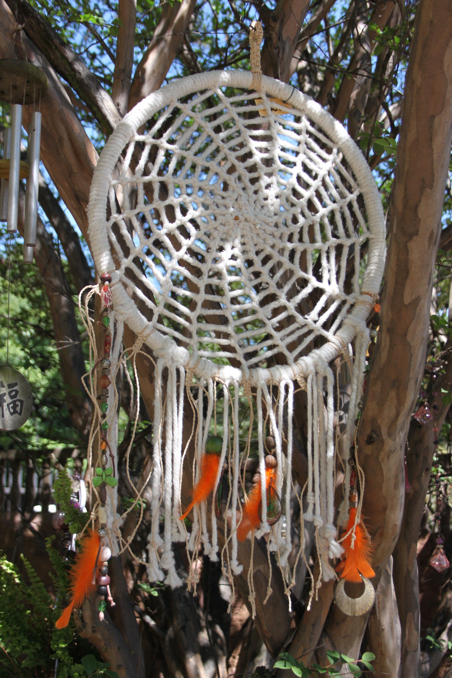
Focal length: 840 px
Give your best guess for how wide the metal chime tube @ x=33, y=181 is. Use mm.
Approximately 16 millimetres.
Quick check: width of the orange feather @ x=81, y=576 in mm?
Approximately 33 millimetres.
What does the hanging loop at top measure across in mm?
Approximately 14 millimetres.
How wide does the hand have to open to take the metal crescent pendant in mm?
Approximately 53 millimetres.
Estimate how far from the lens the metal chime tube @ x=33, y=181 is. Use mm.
Approximately 1082 millimetres.
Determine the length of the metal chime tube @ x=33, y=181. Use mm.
Approximately 170 millimetres.
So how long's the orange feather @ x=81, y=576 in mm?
Approximately 121 millimetres.
